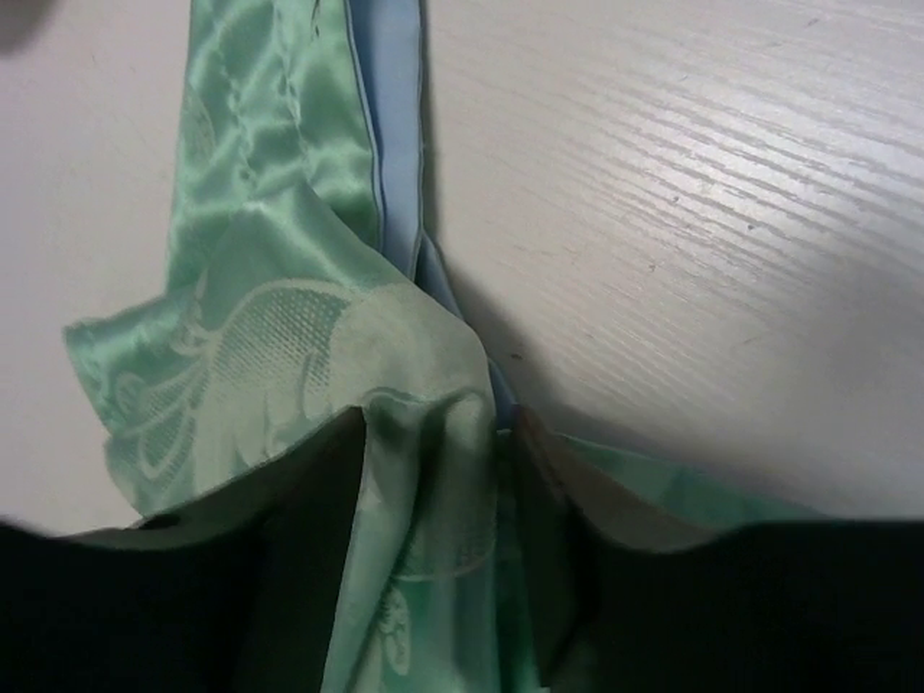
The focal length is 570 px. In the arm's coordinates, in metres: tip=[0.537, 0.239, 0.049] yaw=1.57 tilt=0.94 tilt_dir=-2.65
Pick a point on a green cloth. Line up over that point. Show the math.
Green cloth: at (283, 324)
Where the gripper would land: (438, 418)
Error right in the picture ≈ -0.040 m
Error up in the picture ≈ 0.024 m
Picture right, in the arm's axes = (cos(yaw), sin(yaw)) = (cos(1.57), sin(1.57)) = (0.001, 1.000)
Picture up, in the arm's axes = (-sin(yaw), cos(yaw)) = (-1.000, 0.001)
Move = error right · picture right + error up · picture up = -0.040 · (0.001, 1.000) + 0.024 · (-1.000, 0.001) = (-0.024, -0.040) m
Target = tip + move = (0.537, 0.239) + (-0.024, -0.040) = (0.513, 0.199) m
Length of the move = √((-0.024)² + (-0.040)²) = 0.047 m
Lined up before the move (within 0.02 m)? 0.047 ≥ 0.02, so no
